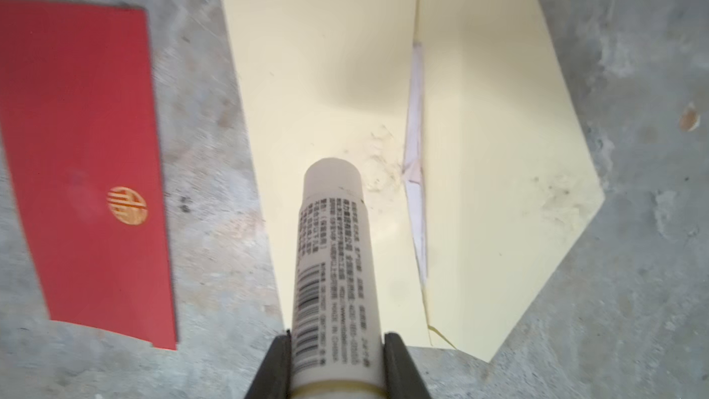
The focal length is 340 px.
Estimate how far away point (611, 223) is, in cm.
16.9
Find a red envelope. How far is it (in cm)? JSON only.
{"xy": [66, 54], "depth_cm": 19.4}
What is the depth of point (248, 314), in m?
0.232
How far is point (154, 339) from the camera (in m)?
0.255
